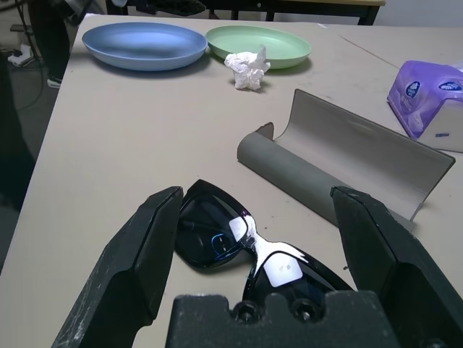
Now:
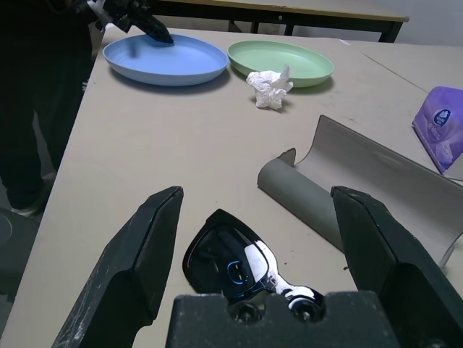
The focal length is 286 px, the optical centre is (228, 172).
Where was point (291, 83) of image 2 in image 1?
[268, 64]
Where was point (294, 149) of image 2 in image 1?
[271, 123]
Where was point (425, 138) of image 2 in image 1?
[398, 110]
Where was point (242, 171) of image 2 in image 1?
[222, 147]
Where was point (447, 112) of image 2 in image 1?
[417, 83]
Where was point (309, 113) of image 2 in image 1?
[287, 92]
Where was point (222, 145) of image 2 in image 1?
[202, 124]
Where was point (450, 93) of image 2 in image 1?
[419, 66]
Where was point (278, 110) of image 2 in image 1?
[257, 91]
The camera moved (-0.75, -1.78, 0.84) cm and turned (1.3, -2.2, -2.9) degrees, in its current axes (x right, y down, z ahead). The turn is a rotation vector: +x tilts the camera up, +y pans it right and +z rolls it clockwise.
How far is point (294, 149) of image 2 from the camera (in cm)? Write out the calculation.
In image 1: (271, 123)
Lens distortion: small
With the camera's turn undone = (271, 123) rotated by (-1.3, 2.2, 2.9) degrees = (284, 132)
Disparity in y = 132 - 149 = -17 px
Pixels from centre = 132 - 172 = -40 px
Depth = (focal length * move down - pixels from centre * move ahead) / disparity = (286 * (-1.78) - (-40) * 0.84) / (-17) = (-509.08 - (-33.6)) / (-17) = -475.48 / (-17) = 28.0 cm
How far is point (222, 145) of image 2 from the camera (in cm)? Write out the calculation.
In image 1: (202, 124)
Lens distortion: small
With the camera's turn undone = (202, 124) rotated by (-1.3, 2.2, 2.9) degrees = (215, 130)
Disparity in y = 130 - 145 = -15 px
Pixels from centre = 130 - 172 = -42 px
Depth = (focal length * move down - pixels from centre * move ahead) / disparity = (286 * (-1.78) - (-42) * 0.84) / (-15) = (-509.08 - (-35.28)) / (-15) = -473.8 / (-15) = 31.6 cm
